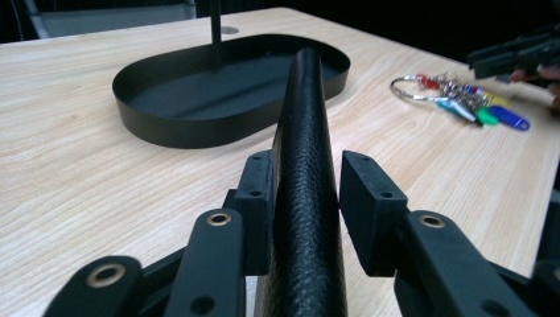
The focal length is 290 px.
Looking at the black case at [305, 164] and point [122, 153], the camera sits closer to the black case at [305, 164].
Along the camera's viewing axis, point [259, 81] is 37.2 centimetres out.
The depth of point [482, 143] is 31.0 centimetres.
